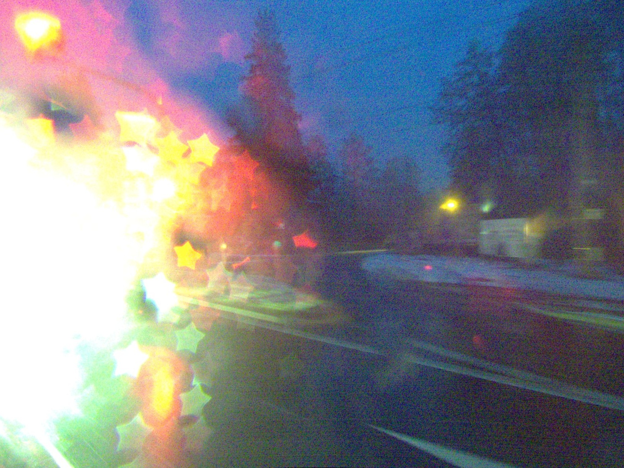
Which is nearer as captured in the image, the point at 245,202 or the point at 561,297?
the point at 561,297

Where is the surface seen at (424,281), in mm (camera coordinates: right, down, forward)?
(3804, 1562, 13097)

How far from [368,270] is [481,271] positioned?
4.95m

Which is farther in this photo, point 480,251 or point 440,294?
point 480,251

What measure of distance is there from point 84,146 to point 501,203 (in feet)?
196

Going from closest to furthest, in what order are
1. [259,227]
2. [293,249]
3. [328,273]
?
1. [328,273]
2. [293,249]
3. [259,227]

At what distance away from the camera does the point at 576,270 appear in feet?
43.2

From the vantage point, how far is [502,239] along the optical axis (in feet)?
56.5

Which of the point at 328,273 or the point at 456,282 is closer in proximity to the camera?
the point at 456,282

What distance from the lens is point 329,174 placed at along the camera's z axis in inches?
2654

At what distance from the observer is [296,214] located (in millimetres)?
38233

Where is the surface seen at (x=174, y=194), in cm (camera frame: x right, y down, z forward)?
(-1358, -376, 3882)

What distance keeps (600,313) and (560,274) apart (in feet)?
16.4

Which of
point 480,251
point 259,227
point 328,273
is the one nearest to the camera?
point 328,273

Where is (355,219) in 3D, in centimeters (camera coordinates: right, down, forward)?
(700, -221, 6217)

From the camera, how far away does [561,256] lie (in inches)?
651

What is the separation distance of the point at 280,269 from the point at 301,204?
22078mm

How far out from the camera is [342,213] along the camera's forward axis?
183ft

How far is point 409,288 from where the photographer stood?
1144cm

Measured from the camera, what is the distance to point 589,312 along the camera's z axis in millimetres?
7595

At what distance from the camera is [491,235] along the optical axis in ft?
58.8

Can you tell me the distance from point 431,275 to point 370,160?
5774cm

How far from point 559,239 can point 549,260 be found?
1802 millimetres
